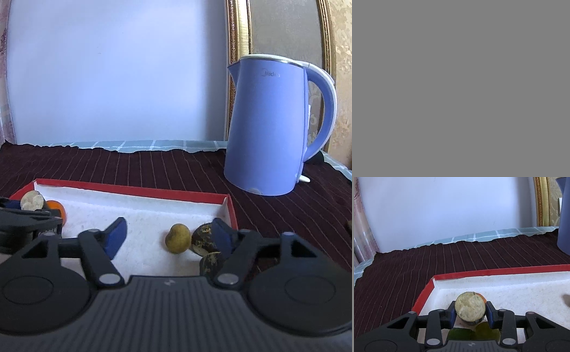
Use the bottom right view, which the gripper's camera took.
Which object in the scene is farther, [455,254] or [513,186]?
[513,186]

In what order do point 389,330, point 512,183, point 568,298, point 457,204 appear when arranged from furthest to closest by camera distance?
point 457,204, point 512,183, point 568,298, point 389,330

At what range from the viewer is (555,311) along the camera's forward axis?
150 mm

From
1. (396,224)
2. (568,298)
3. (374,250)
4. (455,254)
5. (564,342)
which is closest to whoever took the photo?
(564,342)

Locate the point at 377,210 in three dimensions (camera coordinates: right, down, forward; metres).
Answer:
(-0.678, -0.439, 0.806)

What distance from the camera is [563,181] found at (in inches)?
8.09

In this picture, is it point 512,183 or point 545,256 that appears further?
point 512,183

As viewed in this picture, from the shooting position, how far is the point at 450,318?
0.10m

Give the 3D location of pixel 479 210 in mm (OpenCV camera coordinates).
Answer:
(97, -317, 704)

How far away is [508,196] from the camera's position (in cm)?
62.0

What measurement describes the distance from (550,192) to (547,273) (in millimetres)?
538

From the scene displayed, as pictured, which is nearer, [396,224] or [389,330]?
[389,330]

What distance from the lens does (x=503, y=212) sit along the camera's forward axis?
0.68 metres

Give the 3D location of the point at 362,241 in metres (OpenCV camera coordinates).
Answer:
(-0.874, -0.214, 0.873)

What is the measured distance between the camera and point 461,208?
0.72 meters

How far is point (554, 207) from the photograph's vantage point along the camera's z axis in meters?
0.49

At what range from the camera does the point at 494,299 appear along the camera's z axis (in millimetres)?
207

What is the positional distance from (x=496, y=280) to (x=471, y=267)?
0.317 ft

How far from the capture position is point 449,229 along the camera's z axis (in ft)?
2.65

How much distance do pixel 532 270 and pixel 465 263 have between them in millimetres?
173

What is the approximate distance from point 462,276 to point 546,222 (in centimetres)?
58.4

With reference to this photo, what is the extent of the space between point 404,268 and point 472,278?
0.26m

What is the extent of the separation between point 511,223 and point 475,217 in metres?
0.22
